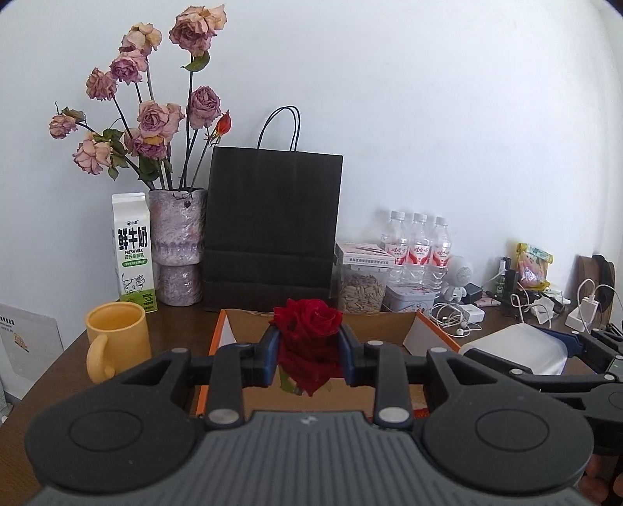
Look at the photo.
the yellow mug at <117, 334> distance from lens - 31cm
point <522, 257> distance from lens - 73cm
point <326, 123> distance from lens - 61cm
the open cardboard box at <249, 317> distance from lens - 43cm
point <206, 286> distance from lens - 56cm
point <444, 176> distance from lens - 67cm
